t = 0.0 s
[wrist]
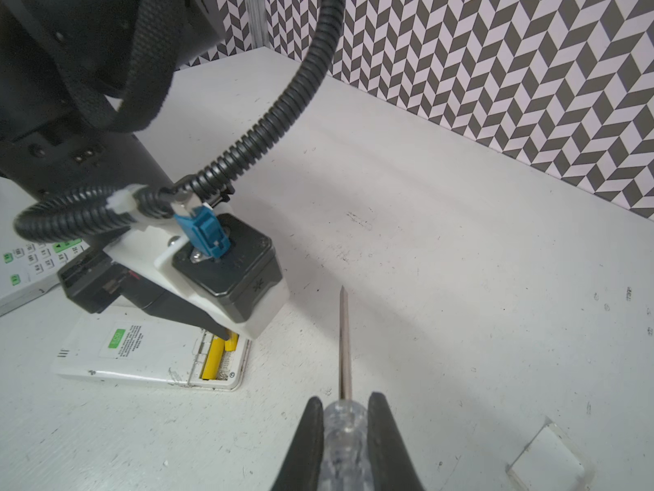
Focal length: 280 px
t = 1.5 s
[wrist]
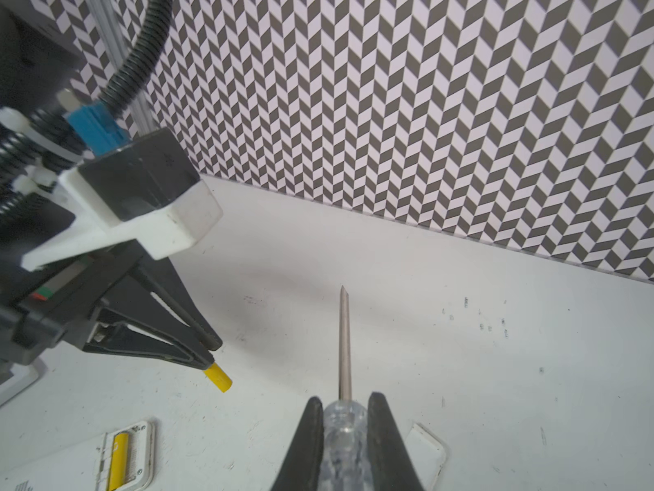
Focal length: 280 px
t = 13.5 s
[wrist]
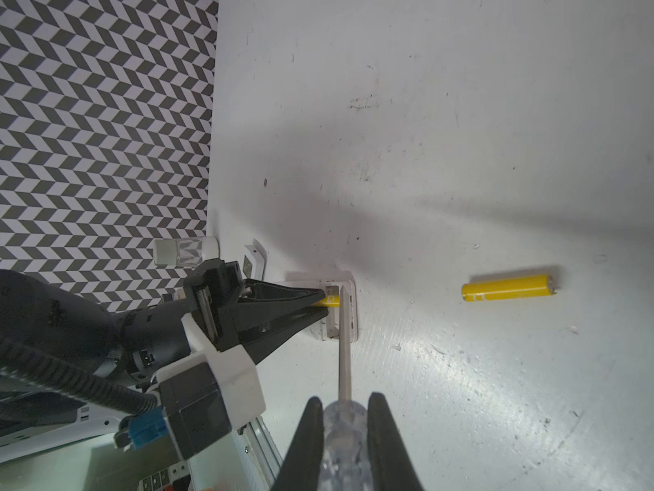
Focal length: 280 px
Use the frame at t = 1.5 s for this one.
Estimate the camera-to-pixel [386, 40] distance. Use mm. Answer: I'd say 439 millimetres.
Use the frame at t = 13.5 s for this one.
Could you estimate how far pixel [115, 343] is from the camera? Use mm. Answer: I'd estimate 207 millimetres.
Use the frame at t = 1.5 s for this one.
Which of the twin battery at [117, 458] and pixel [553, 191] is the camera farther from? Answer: pixel [553, 191]
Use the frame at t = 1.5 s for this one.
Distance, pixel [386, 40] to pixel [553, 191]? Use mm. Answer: 348 millimetres
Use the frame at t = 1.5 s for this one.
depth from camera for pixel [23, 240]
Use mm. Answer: Depth: 140 millimetres.
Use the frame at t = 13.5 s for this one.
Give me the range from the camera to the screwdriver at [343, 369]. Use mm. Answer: The depth is 112 millimetres.
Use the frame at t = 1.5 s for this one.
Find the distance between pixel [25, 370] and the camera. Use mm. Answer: About 319 millimetres.
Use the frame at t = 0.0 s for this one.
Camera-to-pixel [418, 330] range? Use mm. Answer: It's 253 millimetres away.
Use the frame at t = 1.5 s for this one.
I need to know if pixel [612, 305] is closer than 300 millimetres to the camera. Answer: No.
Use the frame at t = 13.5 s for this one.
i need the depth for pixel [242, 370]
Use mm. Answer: Somewhere near 146 millimetres.
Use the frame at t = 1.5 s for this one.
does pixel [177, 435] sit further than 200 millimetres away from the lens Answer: Yes.
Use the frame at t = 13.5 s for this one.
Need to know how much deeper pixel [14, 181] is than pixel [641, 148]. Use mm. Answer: I'd say 428 millimetres.
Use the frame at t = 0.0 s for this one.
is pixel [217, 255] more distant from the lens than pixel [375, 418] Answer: Yes.
